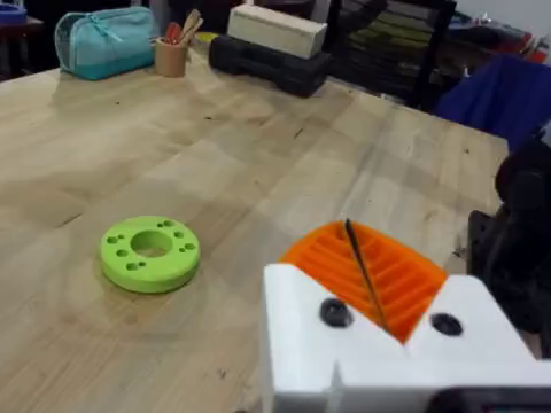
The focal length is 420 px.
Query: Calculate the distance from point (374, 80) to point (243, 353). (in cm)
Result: 141.6 cm
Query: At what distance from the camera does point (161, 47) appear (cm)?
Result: 74.9 cm
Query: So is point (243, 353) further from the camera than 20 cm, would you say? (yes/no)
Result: yes
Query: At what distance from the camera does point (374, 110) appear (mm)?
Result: 877 mm
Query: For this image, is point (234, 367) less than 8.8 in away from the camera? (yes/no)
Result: no
